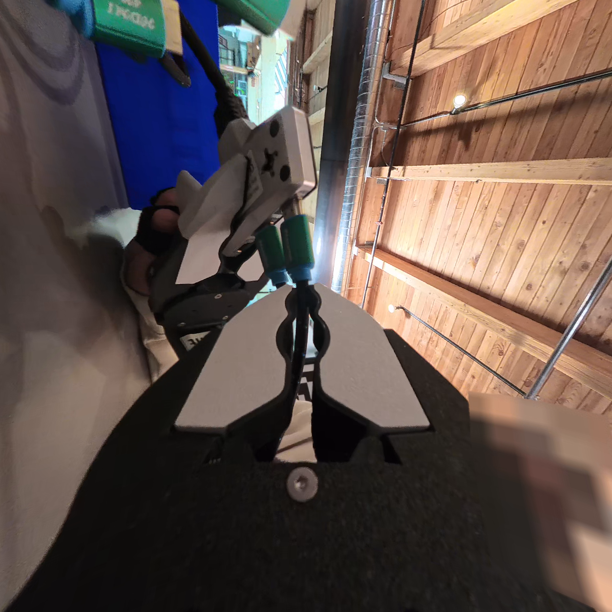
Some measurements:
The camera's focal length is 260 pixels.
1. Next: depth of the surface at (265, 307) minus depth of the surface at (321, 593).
69 mm
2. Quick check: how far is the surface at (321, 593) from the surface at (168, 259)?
163 mm
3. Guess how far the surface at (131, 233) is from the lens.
287 mm
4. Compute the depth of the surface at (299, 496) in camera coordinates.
49 mm
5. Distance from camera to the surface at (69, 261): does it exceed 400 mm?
No
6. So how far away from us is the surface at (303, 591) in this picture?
38 mm
